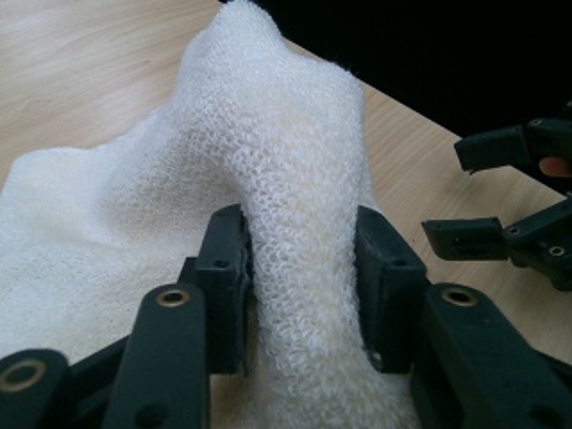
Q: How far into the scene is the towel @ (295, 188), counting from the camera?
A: Around 9.0 centimeters.
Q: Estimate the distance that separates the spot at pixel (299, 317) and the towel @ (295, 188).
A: Around 2.9 centimeters.
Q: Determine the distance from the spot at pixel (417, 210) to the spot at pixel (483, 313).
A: Around 21.1 centimeters.
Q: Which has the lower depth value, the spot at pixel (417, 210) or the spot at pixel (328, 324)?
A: The spot at pixel (328, 324).
